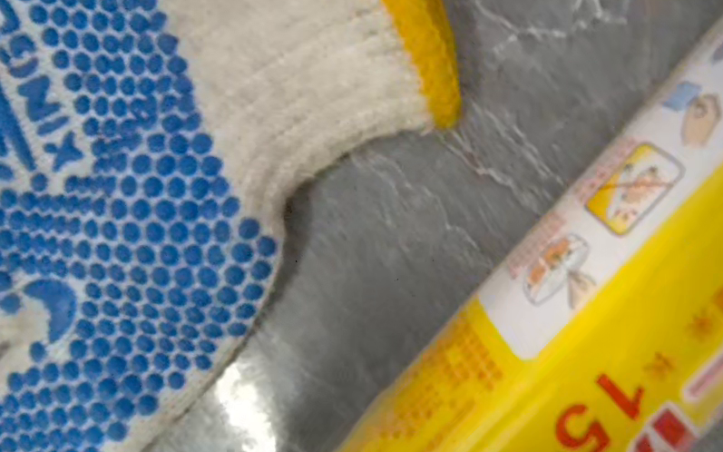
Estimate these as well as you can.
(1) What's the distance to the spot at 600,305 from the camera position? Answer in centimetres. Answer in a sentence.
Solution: I'd estimate 8 centimeters.
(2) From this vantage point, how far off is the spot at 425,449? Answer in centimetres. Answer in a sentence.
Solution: That's 8 centimeters.
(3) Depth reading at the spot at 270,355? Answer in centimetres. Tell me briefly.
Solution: 12 centimeters from the camera.
